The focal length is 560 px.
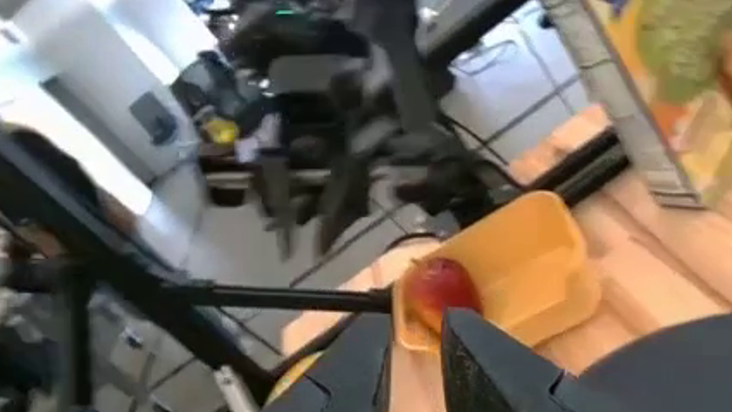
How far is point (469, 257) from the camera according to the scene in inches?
24.98

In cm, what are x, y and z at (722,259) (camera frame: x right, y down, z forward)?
(31.9, 4.8, 49.1)

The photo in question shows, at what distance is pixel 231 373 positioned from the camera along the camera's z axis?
68.8cm

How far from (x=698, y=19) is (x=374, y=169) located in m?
0.35

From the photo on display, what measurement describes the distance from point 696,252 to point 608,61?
196 mm

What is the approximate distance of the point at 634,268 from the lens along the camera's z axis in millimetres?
546

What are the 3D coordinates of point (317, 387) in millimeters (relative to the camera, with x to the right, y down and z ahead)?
(-6, 23, 70)

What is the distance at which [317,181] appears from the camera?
16.90 inches

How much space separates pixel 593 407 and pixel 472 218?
623mm

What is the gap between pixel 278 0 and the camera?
1.492 ft

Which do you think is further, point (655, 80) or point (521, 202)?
point (521, 202)

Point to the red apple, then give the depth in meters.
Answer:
(445,283), 0.592 meters

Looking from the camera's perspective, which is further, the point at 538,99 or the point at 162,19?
the point at 162,19

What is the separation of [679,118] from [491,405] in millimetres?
529

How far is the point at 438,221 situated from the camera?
0.80 metres

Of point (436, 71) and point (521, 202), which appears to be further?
point (436, 71)

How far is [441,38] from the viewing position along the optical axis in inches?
41.48

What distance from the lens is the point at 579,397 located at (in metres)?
0.07
